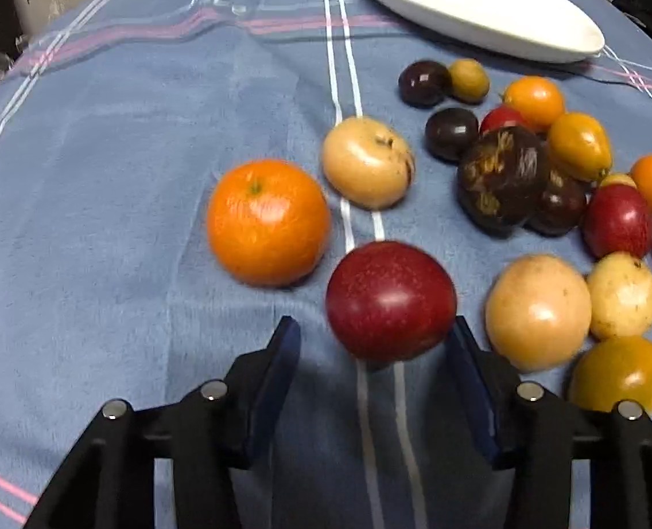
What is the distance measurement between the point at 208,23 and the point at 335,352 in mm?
262

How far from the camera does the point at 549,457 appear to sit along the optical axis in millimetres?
52

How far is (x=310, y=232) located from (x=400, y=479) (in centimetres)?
8.9

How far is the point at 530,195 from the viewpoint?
12.1cm

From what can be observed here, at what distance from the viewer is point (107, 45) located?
22.1 centimetres

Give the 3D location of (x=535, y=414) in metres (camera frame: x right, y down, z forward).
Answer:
(0.046, 0.035, 0.065)

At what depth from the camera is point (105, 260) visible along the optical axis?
0.138 m

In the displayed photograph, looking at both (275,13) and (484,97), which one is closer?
(484,97)

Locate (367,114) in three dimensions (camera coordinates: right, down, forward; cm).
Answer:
(2.2, -8.3, 18.3)

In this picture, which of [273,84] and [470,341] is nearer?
[470,341]

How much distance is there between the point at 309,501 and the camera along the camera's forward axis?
0.317 feet

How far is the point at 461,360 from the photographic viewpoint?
0.312ft

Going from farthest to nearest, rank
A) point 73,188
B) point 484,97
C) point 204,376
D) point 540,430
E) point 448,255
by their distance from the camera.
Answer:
point 484,97 → point 73,188 → point 448,255 → point 204,376 → point 540,430

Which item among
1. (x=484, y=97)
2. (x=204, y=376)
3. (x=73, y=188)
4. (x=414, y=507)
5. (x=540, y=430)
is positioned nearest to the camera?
(x=540, y=430)

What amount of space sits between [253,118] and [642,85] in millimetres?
375

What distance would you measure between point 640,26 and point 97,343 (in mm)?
1507

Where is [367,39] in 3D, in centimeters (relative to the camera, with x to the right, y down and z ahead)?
(2.6, -16.5, 21.9)

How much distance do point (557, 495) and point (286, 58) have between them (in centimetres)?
25.1

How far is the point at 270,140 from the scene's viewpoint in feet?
0.541

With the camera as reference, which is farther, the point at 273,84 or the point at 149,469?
the point at 273,84

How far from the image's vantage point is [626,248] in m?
0.113

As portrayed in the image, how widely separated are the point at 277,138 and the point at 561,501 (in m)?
0.174

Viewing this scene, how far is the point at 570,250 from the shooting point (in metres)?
0.138
